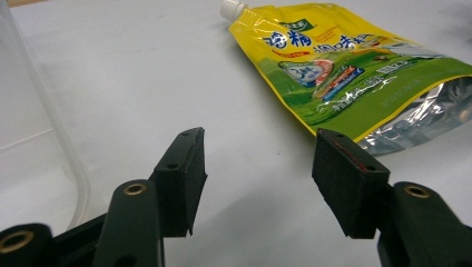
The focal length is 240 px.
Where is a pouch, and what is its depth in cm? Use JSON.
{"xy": [357, 67], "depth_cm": 15.0}
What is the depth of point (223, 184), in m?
0.129
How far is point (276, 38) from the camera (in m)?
0.214
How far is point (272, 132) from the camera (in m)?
0.154
